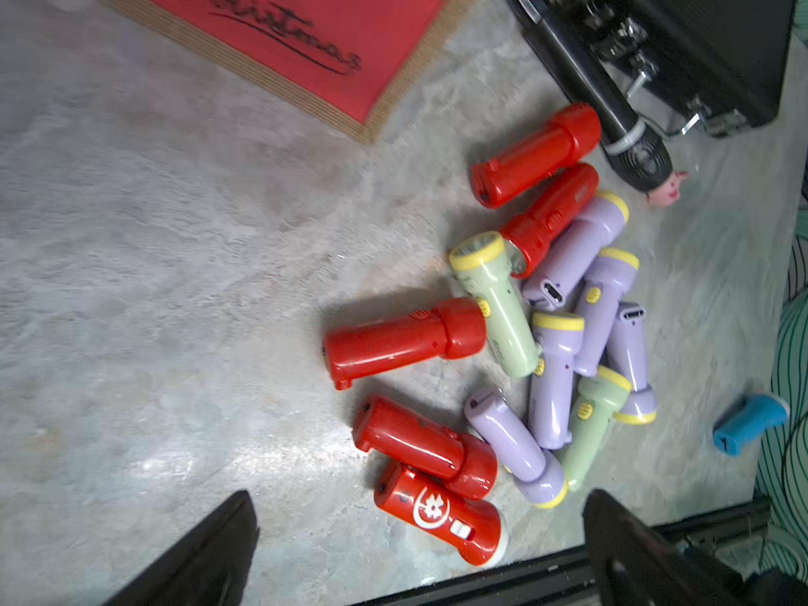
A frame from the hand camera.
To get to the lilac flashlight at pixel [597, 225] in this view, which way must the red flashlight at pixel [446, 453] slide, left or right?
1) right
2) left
1

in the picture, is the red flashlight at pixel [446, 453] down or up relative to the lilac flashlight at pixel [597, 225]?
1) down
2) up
1

